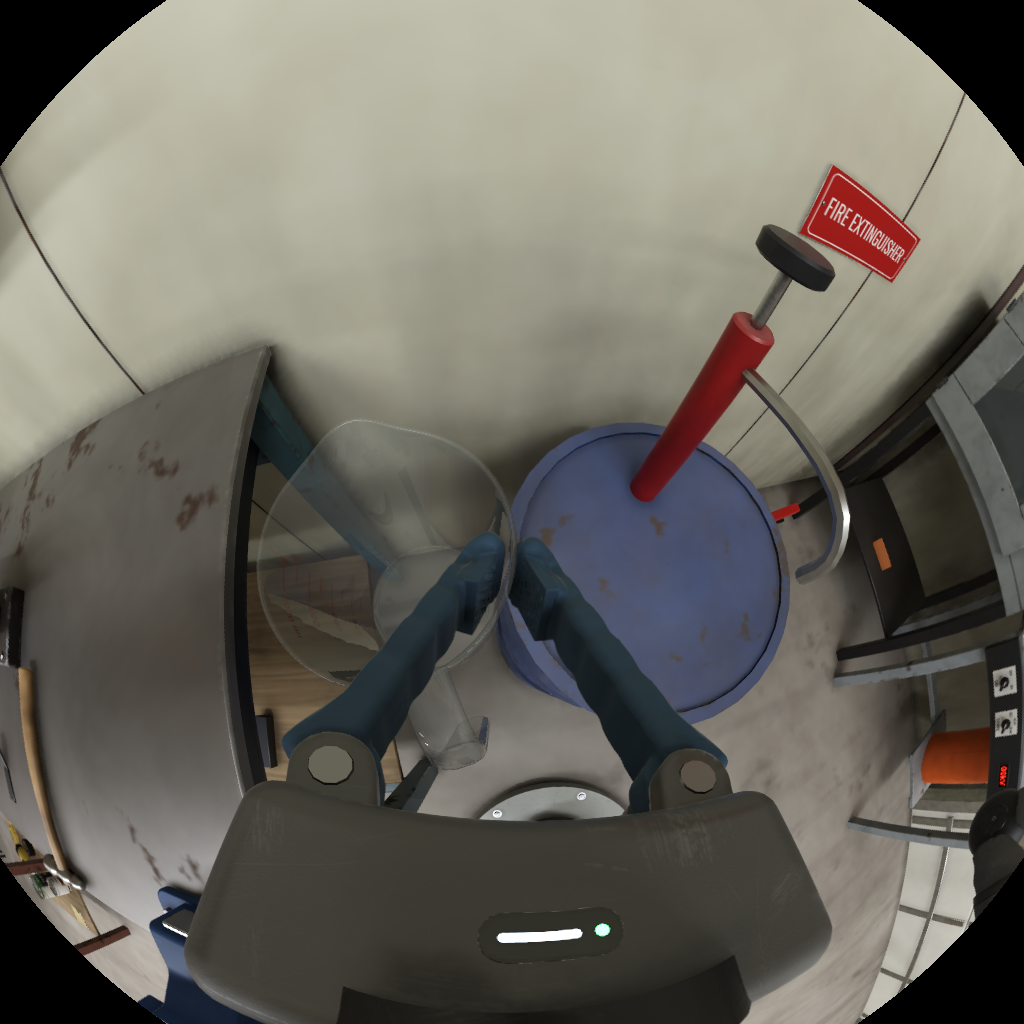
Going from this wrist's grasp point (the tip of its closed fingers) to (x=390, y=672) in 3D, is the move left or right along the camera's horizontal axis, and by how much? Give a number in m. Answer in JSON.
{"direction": "left", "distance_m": 0.028}

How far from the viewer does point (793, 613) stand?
1.126 meters

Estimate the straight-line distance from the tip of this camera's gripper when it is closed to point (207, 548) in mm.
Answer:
274

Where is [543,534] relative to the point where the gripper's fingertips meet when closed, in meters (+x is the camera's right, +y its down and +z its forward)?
(0.040, 0.002, 0.268)

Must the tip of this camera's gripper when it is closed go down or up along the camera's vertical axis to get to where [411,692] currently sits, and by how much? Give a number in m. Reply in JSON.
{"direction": "down", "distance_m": 0.027}

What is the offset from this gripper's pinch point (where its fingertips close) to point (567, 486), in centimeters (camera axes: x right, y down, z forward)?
(7.4, -5.7, 29.6)

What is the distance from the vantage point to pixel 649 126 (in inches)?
8.18

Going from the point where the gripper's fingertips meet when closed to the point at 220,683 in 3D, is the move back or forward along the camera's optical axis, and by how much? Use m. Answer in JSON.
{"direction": "forward", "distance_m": 0.030}

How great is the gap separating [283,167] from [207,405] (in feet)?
0.882

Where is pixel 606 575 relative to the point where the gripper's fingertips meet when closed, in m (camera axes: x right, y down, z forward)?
(0.114, 0.050, 0.250)

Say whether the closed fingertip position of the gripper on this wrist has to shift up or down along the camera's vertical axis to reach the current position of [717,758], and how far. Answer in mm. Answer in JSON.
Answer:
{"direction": "down", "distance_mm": 35}

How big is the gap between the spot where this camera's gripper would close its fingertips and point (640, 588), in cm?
29.8

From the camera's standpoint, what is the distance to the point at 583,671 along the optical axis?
11.2 cm

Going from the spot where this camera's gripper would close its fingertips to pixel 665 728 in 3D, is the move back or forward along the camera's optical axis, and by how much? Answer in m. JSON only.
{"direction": "back", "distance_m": 0.098}

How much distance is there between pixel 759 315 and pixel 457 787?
1.211 metres

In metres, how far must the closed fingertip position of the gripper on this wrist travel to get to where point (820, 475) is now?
0.217

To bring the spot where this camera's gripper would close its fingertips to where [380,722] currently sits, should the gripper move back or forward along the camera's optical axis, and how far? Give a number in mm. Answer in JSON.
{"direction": "back", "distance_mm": 101}

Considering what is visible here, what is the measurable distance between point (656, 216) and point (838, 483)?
35.6cm

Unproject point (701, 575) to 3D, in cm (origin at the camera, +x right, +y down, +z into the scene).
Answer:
(24.3, 8.1, 43.0)

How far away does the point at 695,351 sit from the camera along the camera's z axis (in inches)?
21.57
